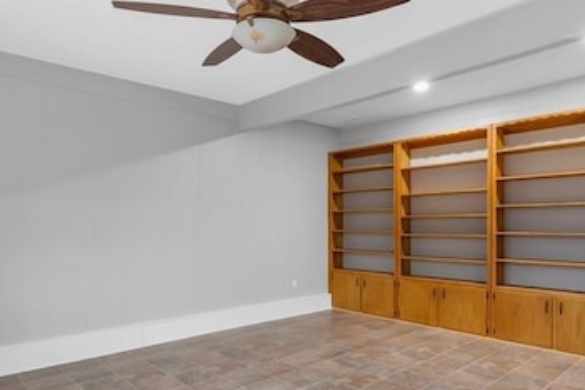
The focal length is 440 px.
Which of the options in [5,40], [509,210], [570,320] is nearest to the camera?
[5,40]

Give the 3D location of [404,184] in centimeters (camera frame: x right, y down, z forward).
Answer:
(152, -13, 608)

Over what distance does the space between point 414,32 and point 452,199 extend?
9.18ft

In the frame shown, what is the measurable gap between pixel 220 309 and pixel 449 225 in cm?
314

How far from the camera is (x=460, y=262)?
532 cm

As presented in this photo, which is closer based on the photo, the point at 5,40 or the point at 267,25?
the point at 267,25

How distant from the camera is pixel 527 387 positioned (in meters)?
3.47

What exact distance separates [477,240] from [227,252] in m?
3.15

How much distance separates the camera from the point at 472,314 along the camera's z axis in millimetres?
5107

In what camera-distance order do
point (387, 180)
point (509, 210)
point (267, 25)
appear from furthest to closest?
point (387, 180), point (509, 210), point (267, 25)

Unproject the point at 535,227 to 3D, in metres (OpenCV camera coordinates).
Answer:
(2.74, 0.39, 5.03)

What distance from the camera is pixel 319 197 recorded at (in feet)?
22.3

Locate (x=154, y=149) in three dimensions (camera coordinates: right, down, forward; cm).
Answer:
(-156, -50, 493)

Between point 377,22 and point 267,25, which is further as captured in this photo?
point 377,22

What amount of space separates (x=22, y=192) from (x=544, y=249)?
5405 mm

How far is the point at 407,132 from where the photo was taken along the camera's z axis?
6.16 m

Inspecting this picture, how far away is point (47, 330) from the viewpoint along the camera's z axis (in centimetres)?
402

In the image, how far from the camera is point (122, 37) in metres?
3.63

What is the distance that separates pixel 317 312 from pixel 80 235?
11.6 feet

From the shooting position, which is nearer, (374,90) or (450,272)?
(374,90)

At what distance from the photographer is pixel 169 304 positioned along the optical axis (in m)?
4.93

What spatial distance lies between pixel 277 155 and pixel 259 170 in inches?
16.3

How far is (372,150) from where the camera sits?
6502mm
